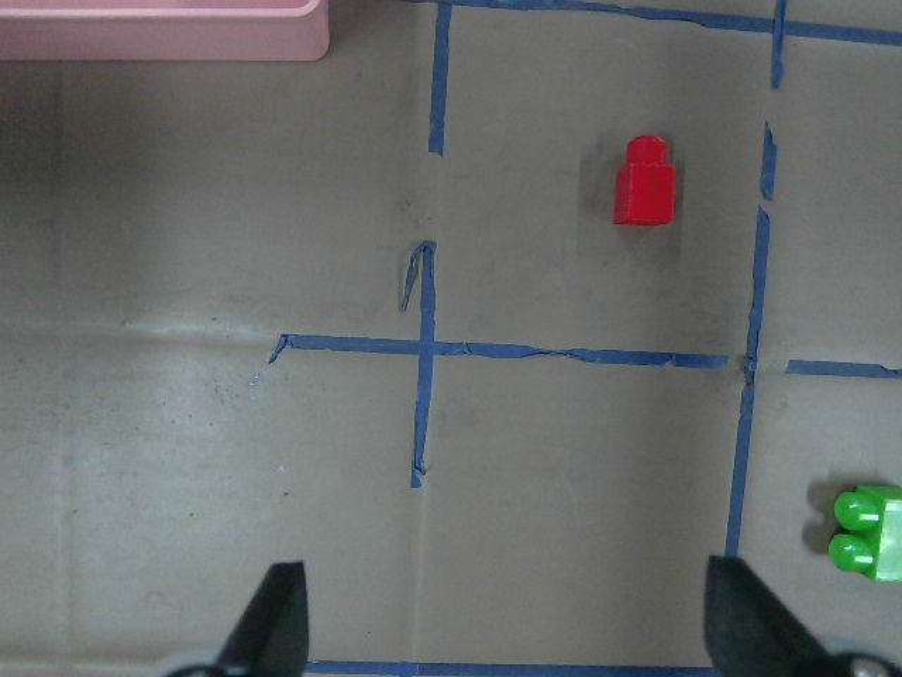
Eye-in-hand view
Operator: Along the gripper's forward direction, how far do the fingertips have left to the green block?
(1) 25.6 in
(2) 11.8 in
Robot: (2) 11.8 in
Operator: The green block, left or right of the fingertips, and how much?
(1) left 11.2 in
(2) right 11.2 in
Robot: (2) right 11.2 in
